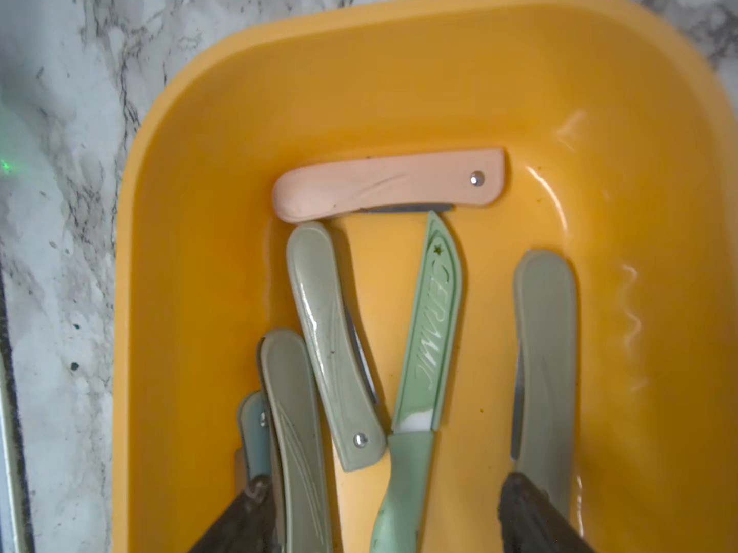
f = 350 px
Does the light green fruit knife near <429, 335> lie closer than 8 cm to the tips of the claw?
=> Yes
Work out how far the pink folded knife near <385, 181> is from the camera's viewpoint. (in centimeters)
=> ~14.2 cm
What is the two-direction offset between the gripper axis and the storage box near <657, 153> (centimeters)?
=> 7.7 cm right / 7.9 cm up
Is the gripper lined up with the grey-green folded knife near <544, 355> to within 3.3 cm?
=> No
Give the two-axis move, ignoring depth, that centers the gripper on the pink folded knife near <385, 181>. (in centimeters)
=> 0.2 cm right / 6.5 cm up
What's the forward offset of the storage box near <657, 153> from the fingertips along the tool axis (centimeters)?
=> ~4.1 cm
In the approach direction, what's the distance between the fingertips and the grey-green folded knife near <544, 355> (centimeters)?
=> ~4.3 cm
